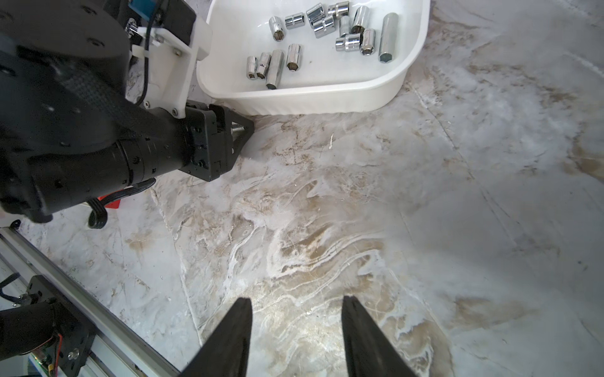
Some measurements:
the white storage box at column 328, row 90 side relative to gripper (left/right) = right
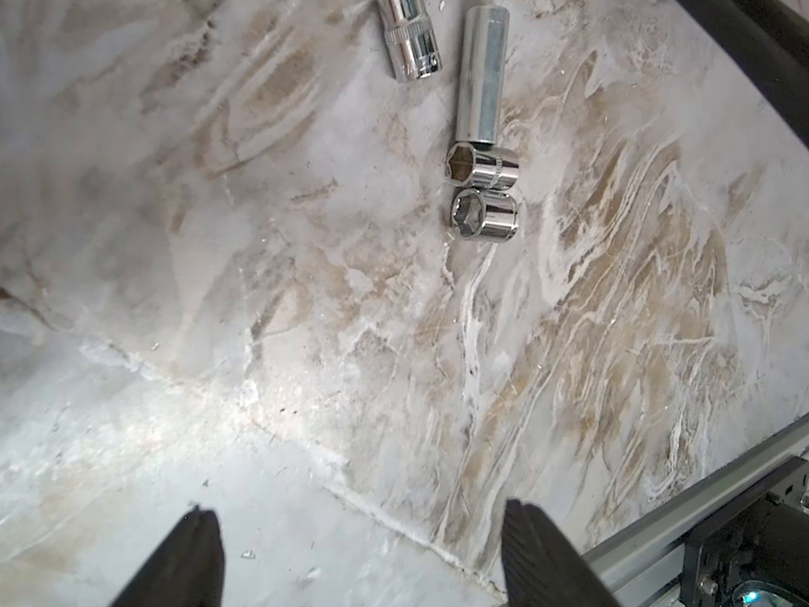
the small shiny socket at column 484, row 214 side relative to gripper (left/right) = right
